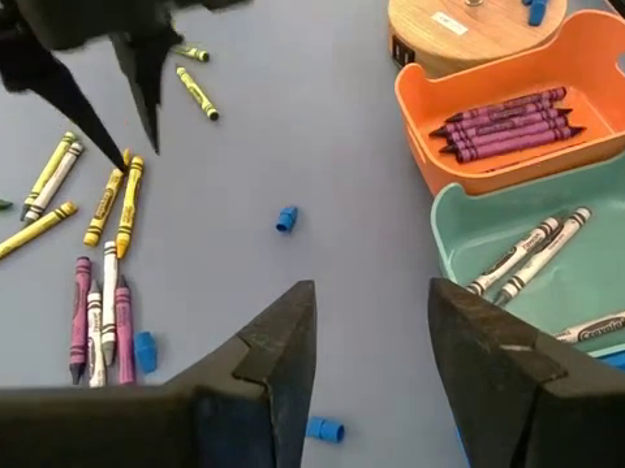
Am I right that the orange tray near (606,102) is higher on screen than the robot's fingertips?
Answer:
Yes.
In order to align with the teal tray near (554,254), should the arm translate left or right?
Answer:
Right.
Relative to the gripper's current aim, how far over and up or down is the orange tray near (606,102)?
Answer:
0.182 m to the right and 0.037 m up.
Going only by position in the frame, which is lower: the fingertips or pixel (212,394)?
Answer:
Pixel (212,394).
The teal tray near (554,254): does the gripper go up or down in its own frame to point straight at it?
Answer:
Down.
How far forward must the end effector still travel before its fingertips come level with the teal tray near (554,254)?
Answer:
0.139 m.
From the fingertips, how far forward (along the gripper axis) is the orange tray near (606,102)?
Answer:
0.211 m.
